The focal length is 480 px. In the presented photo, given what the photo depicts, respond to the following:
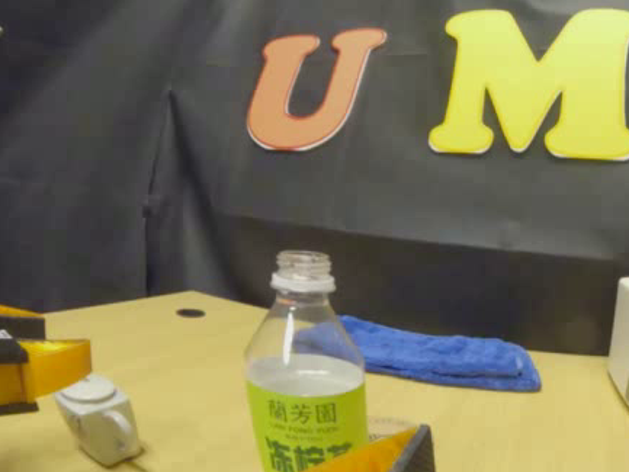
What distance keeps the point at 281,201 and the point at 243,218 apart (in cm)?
11.3

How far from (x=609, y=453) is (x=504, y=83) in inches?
27.05

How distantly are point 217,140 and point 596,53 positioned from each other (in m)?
0.841

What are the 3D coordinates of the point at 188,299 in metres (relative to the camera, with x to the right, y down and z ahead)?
(-0.299, 0.148, 1.053)

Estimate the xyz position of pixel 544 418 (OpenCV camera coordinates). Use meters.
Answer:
(0.233, 0.229, 0.441)

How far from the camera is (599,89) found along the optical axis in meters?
0.656

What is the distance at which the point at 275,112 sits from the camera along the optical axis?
1.030 m

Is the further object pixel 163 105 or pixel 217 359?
pixel 163 105

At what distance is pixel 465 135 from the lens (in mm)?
791

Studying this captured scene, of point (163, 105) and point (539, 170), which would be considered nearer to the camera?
point (539, 170)

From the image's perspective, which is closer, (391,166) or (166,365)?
(166,365)

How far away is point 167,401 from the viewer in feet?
1.633

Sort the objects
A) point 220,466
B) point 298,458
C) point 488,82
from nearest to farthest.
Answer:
point 298,458 < point 220,466 < point 488,82

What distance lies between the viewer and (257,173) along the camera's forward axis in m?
1.042

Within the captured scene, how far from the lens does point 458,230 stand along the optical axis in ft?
2.584

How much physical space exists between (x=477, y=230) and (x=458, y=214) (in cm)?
4.6

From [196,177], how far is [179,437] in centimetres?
84.3

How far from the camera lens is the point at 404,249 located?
84.3 cm

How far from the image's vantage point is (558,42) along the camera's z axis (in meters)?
0.699

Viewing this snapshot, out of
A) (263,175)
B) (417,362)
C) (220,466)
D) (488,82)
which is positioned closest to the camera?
(220,466)

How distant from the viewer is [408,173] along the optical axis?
84.4cm

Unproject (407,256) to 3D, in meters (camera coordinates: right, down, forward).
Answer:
(0.166, 0.040, 0.841)

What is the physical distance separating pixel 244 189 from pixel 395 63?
1.427 ft
